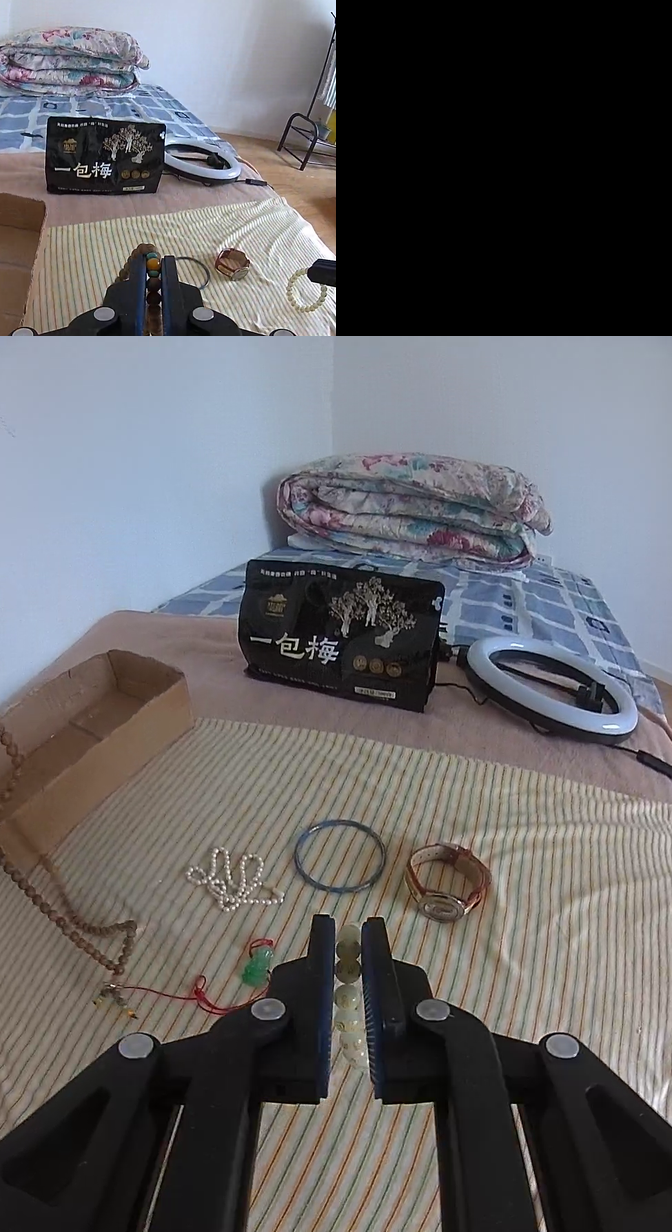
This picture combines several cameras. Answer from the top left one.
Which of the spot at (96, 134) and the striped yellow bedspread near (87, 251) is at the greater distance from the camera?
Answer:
spot at (96, 134)
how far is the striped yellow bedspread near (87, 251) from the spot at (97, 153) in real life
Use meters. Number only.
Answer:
0.194
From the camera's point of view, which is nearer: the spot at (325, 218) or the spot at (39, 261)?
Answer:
spot at (39, 261)
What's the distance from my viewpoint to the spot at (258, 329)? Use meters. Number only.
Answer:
0.312
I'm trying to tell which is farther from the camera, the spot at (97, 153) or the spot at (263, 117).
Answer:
spot at (263, 117)
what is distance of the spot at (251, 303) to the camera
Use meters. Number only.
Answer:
0.351
